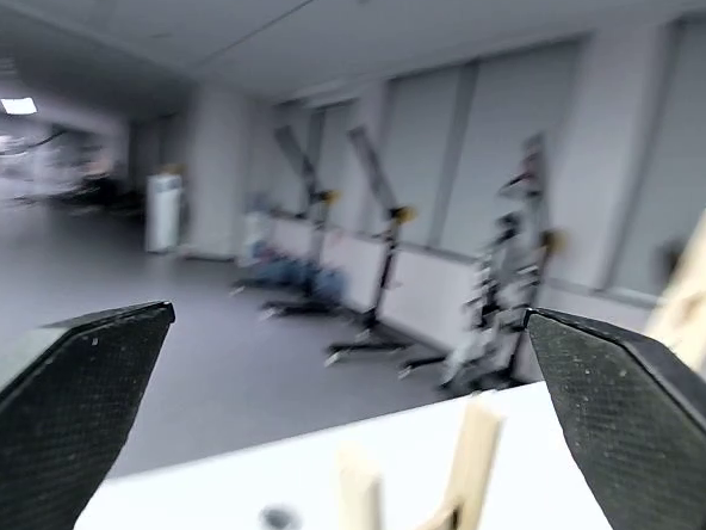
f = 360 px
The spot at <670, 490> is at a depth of 50 mm.
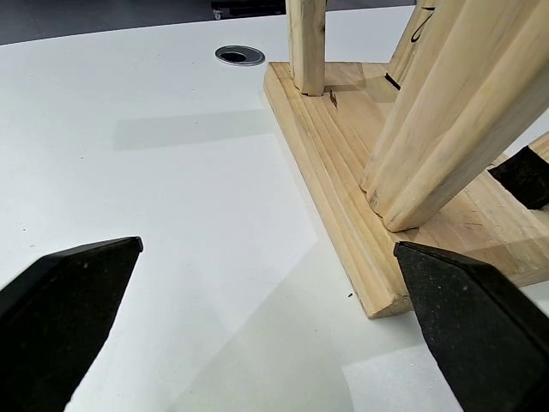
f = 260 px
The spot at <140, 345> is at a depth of 112 mm.
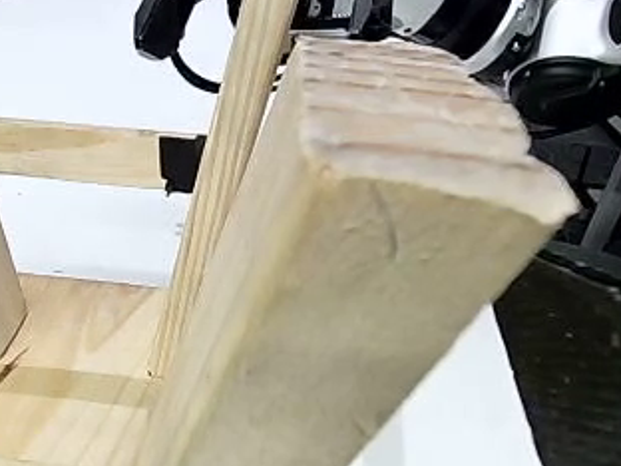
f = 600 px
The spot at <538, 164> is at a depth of 63 mm.
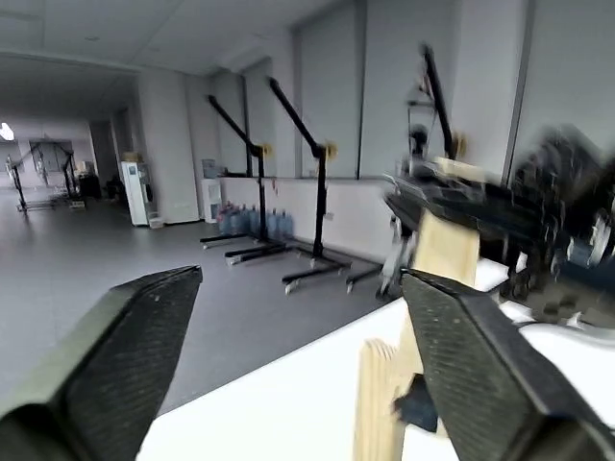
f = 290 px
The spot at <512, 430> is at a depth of 52 mm.
